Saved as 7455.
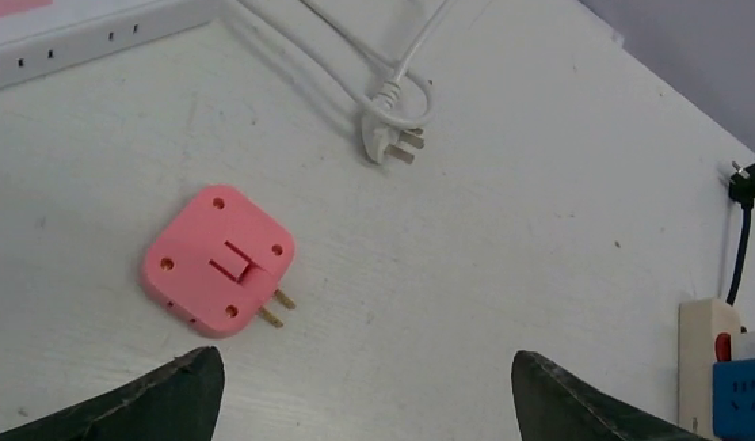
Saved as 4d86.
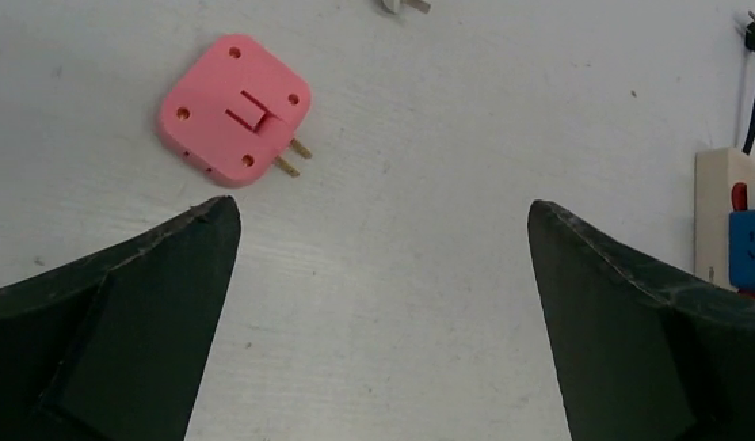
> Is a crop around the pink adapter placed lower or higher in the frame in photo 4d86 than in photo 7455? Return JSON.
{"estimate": "higher"}
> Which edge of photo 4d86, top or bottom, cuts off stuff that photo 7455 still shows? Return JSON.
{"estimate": "top"}
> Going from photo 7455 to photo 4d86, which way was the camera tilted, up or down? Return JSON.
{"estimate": "down"}
